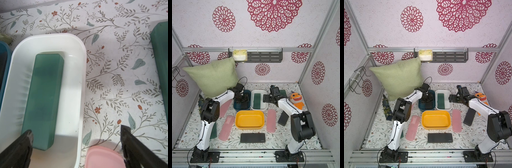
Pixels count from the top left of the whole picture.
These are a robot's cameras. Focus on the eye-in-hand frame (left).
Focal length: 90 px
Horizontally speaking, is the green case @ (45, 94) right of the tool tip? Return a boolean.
False
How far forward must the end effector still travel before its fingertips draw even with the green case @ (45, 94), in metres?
0.115
